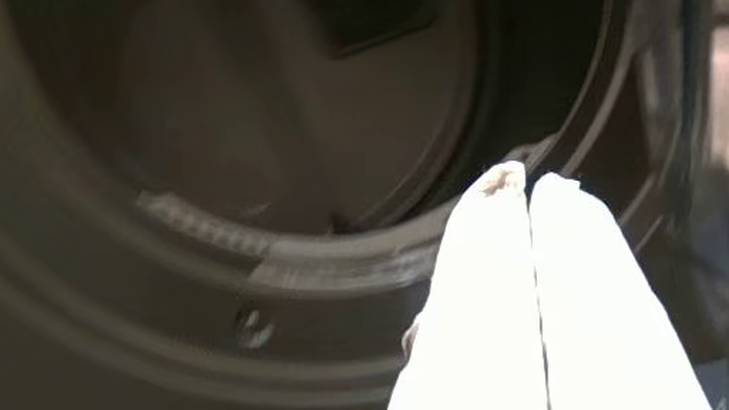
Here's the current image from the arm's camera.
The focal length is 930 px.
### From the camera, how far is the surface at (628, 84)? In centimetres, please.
around 61.0 cm

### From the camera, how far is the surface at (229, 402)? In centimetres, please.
around 57.7 cm

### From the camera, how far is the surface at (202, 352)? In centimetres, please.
around 58.6 cm

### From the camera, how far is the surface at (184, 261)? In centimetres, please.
around 59.3 cm

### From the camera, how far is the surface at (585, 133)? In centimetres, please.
around 63.0 cm

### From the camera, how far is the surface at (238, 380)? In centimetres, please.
around 58.4 cm

